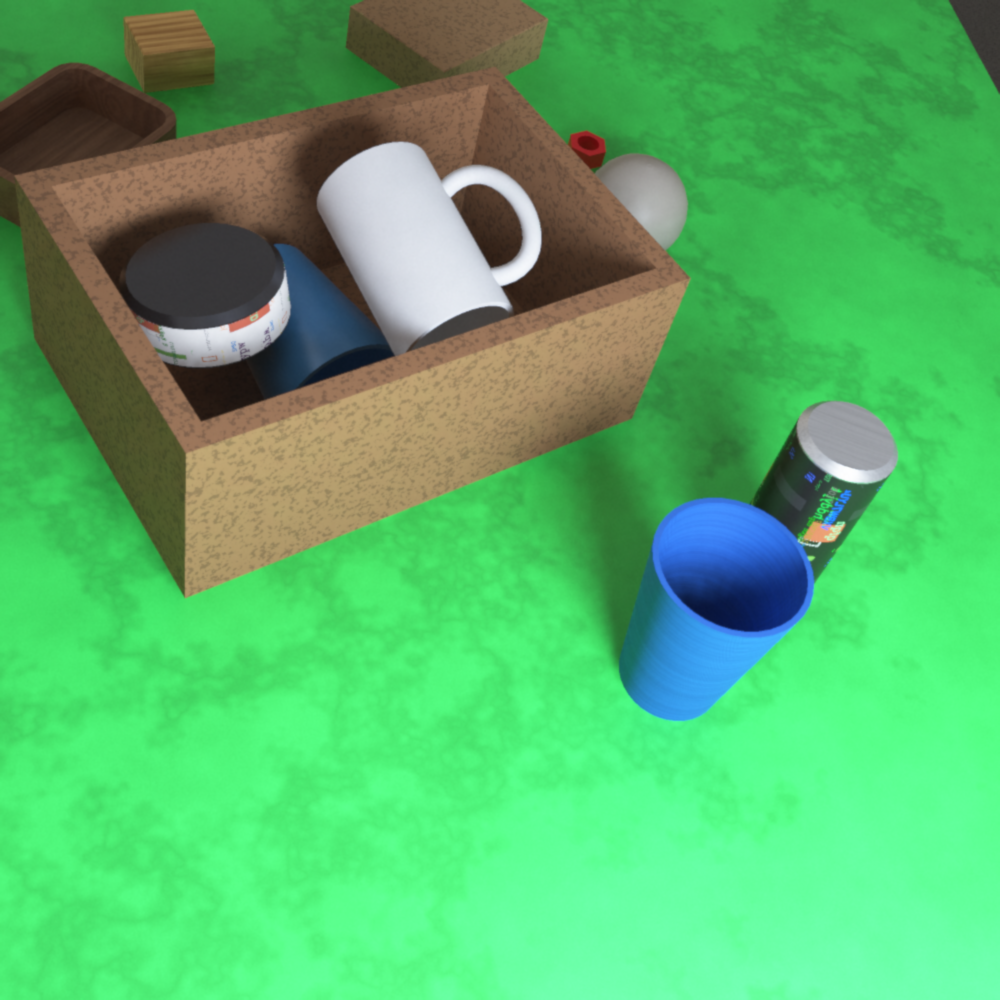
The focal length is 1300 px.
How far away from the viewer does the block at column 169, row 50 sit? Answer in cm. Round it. The camera's distance to the block at column 169, row 50 comes out to 89 centimeters.
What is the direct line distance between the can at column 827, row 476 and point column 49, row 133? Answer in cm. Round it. Taking depth into account, the can at column 827, row 476 and point column 49, row 133 are 56 centimeters apart.
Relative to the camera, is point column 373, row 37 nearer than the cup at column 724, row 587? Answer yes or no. no
